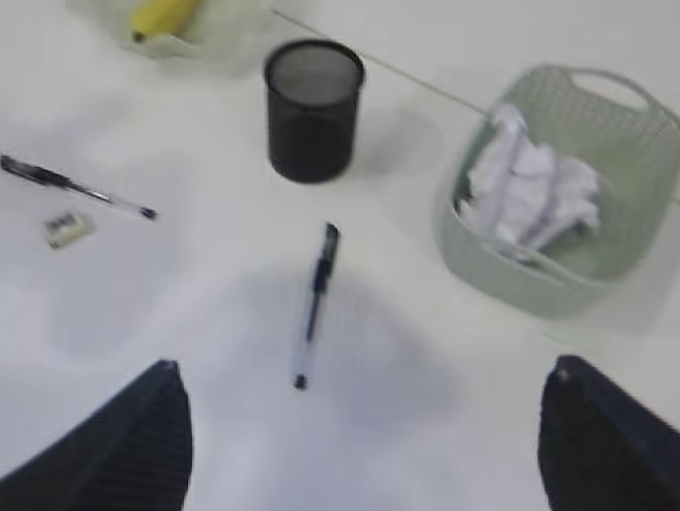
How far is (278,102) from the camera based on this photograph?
1.720 feet

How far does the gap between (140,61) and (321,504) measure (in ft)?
1.533

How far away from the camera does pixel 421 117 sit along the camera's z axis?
0.649 meters

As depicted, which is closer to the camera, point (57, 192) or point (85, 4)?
point (57, 192)

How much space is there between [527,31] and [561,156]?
231mm

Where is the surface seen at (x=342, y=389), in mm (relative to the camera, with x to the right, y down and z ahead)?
(2, 100, 495)

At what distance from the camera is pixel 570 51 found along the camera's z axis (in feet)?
2.335

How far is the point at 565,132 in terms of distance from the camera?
600mm

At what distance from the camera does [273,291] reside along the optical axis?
1.762ft

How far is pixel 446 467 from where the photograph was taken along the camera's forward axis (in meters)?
0.467

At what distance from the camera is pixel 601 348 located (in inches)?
20.42

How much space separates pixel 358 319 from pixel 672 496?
45.4 centimetres

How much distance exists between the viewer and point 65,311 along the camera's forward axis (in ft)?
1.714

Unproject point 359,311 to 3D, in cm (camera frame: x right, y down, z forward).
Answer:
(1.6, 4.5, 53.0)

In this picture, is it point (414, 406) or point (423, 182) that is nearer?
point (414, 406)

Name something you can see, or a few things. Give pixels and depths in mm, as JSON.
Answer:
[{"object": "holder", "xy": [313, 109], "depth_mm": 511}, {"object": "basket", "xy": [636, 143], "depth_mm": 565}, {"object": "plate", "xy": [239, 7], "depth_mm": 726}]

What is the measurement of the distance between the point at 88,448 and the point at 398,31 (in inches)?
27.31

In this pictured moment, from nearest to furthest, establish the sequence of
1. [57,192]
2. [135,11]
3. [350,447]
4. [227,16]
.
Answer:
[350,447] < [57,192] < [135,11] < [227,16]
